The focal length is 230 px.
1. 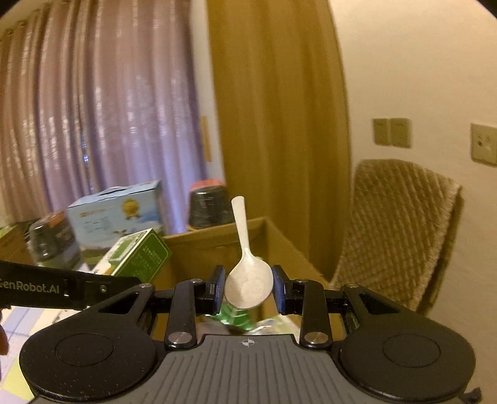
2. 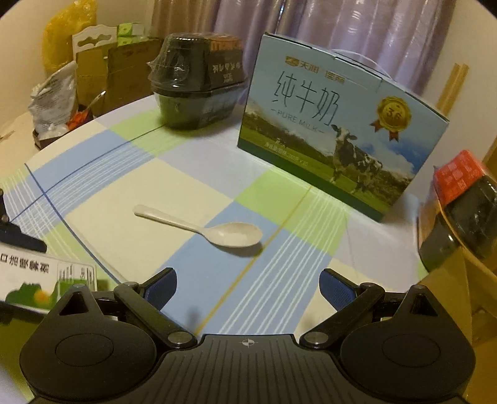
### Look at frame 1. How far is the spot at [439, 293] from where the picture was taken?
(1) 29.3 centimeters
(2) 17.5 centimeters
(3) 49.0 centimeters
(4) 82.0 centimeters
(3)

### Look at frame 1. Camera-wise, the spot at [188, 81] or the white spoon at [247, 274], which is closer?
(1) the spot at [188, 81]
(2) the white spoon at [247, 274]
(2)

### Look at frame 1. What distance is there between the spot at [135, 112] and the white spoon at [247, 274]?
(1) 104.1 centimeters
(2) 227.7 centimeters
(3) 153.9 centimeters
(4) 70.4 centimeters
(3)

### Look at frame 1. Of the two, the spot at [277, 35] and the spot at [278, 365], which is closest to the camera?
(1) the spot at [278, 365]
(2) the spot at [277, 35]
(1)

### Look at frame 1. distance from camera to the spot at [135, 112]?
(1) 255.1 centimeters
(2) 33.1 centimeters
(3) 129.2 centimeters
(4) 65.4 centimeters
(3)

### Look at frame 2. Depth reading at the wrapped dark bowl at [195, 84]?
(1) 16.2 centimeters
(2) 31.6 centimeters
(2)

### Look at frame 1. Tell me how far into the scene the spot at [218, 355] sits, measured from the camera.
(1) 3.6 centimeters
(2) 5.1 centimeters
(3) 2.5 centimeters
(2)

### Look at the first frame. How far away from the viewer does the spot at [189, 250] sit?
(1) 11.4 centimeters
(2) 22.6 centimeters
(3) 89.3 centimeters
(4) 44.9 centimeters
(4)

